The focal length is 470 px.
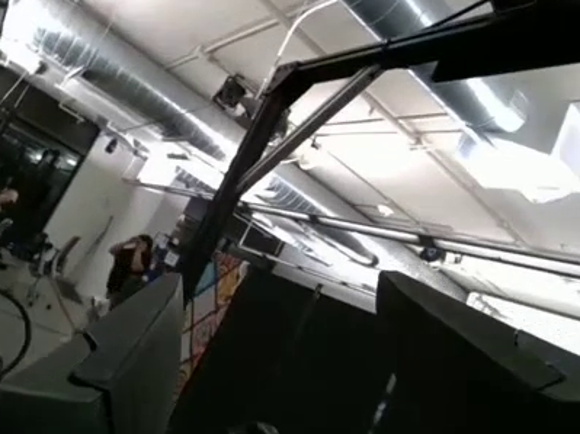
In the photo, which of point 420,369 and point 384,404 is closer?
point 420,369

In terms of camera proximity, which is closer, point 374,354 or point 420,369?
point 420,369

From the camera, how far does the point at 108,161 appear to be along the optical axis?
5.50 metres

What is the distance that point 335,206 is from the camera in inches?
216.24

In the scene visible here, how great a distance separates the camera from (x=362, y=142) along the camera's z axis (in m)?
4.18

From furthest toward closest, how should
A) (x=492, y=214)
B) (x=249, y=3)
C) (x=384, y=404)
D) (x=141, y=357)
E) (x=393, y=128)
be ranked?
(x=492, y=214) > (x=393, y=128) > (x=249, y=3) > (x=384, y=404) > (x=141, y=357)

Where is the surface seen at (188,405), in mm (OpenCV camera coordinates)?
(-782, 1443, 3559)

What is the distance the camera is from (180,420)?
11.582 feet

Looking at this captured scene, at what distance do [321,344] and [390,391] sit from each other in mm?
627

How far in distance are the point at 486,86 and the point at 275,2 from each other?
1.52m

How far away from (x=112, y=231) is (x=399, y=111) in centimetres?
364.8

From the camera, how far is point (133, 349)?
67 mm

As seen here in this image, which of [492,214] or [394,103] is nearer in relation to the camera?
[394,103]

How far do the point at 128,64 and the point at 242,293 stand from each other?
8.058 feet

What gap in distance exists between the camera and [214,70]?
13.989ft

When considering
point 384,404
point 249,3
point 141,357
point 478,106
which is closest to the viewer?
point 141,357

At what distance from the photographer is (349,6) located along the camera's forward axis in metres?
1.96

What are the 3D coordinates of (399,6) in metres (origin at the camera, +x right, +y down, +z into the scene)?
(0.431, -0.845, 1.916)

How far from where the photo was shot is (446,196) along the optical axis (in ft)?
14.42

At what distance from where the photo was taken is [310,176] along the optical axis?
17.563 feet

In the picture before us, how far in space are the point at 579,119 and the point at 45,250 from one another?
502.4 cm

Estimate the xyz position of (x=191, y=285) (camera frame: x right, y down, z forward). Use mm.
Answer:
(-168, 115, 784)

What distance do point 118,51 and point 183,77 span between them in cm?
68.2
